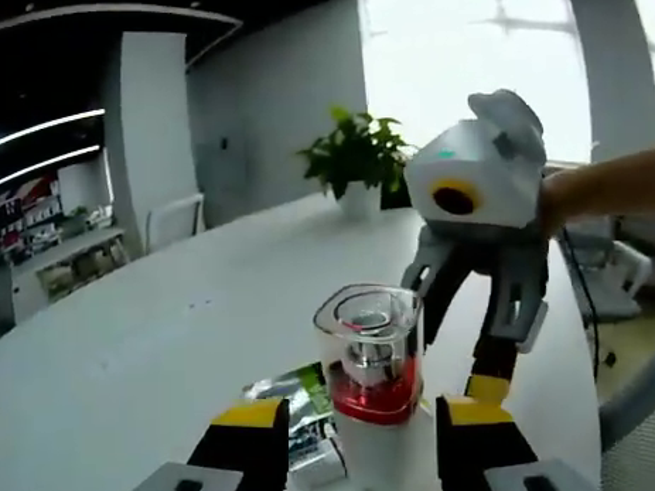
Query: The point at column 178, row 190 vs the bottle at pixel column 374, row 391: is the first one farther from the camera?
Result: Yes.
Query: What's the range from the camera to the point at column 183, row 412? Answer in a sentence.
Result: The point at column 183, row 412 lies at roughly 0.26 metres from the camera.
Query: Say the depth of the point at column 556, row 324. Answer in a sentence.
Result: Measured from the camera, the point at column 556, row 324 is 0.30 metres away.
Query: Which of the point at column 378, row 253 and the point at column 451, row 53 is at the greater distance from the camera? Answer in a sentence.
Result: Of the point at column 378, row 253 and the point at column 451, row 53, the camera is farther from the point at column 451, row 53.
